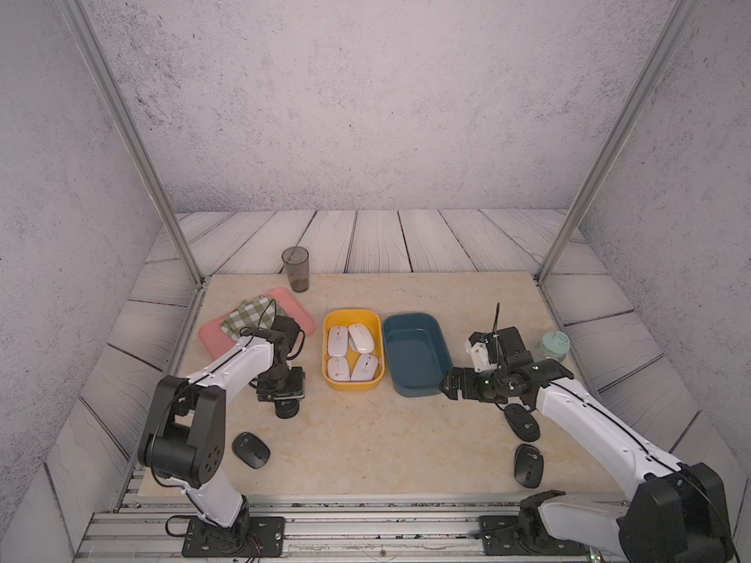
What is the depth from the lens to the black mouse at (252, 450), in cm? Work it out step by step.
True size ≈ 9.1 cm
Edges: (237, 437), (266, 464)
Apparent size = √((266 − 237)² + (464 − 437)²) = 40 px
Focal length ≈ 360 px
Distance = focal length × true size / apparent size = 360 × 9.1 / 40 = 81.9 cm
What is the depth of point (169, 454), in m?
0.476
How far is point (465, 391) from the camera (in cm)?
74.1
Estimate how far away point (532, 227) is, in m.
1.135
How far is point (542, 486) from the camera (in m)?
0.807
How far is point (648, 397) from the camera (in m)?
0.841
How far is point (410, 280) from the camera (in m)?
1.247
